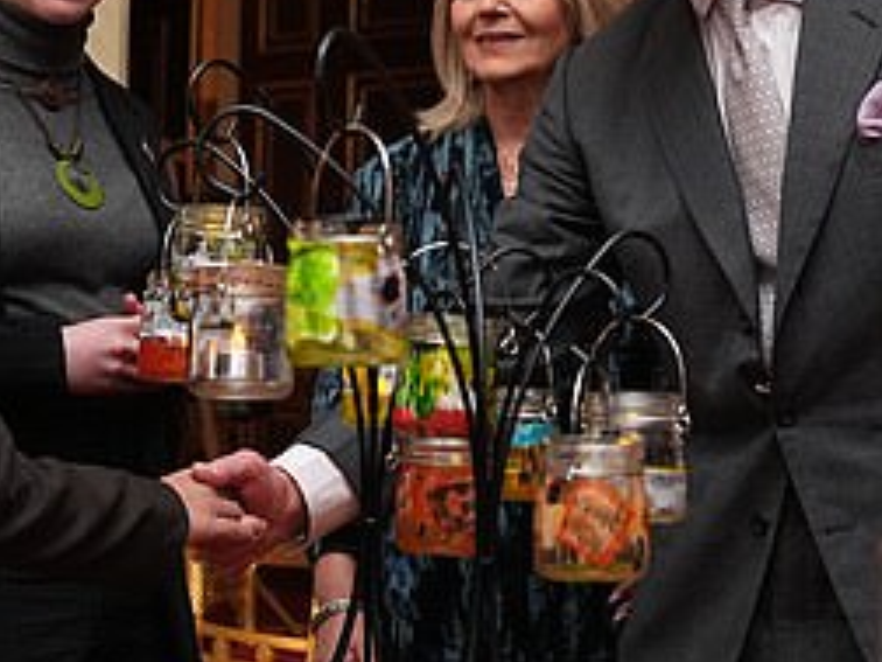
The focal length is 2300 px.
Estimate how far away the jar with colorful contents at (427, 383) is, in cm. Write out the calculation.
Edge pixels: (436, 315), (430, 437)
Physical size ≈ 8.5 cm
Size in pixels = √((436 − 430)² + (437 − 315)²) = 122 px
Depth = focal length × physical size / size in pixels = 2300 × 8.5 / 122 = 160.2 cm
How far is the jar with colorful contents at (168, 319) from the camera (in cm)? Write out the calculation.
Edge pixels: (165, 266), (164, 385)
Physical size ≈ 8.7 cm
Size in pixels = √((165 − 164)² + (385 − 266)²) = 119 px
Depth = focal length × physical size / size in pixels = 2300 × 8.7 / 119 = 168.2 cm
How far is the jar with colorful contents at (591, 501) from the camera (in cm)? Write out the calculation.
Edge pixels: (591, 435), (591, 584)
Physical size ≈ 9.5 cm
Size in pixels = 584 − 435 = 149 px
Depth = focal length × physical size / size in pixels = 2300 × 9.5 / 149 = 146.6 cm
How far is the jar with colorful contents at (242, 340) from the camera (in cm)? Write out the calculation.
Edge pixels: (244, 259), (244, 403)
Physical size ≈ 9.5 cm
Size in pixels = 403 − 259 = 144 px
Depth = focal length × physical size / size in pixels = 2300 × 9.5 / 144 = 151.7 cm
